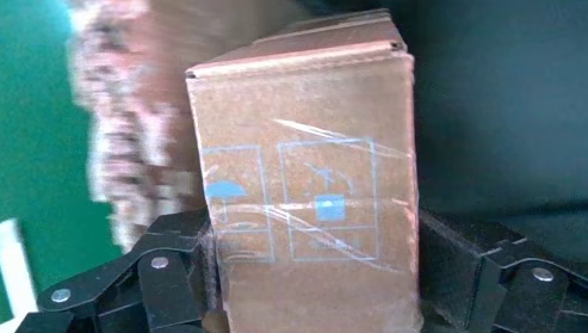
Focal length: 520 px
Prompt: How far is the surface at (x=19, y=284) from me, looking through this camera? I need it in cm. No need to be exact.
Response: About 45 centimetres from the camera.

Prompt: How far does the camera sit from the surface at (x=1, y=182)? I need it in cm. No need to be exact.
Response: The camera is 44 centimetres from the surface at (x=1, y=182).

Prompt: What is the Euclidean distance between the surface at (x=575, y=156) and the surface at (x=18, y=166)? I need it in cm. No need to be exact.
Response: The distance is about 42 centimetres.

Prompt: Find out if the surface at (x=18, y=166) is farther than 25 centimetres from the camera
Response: yes

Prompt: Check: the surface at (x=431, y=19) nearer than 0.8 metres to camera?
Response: yes

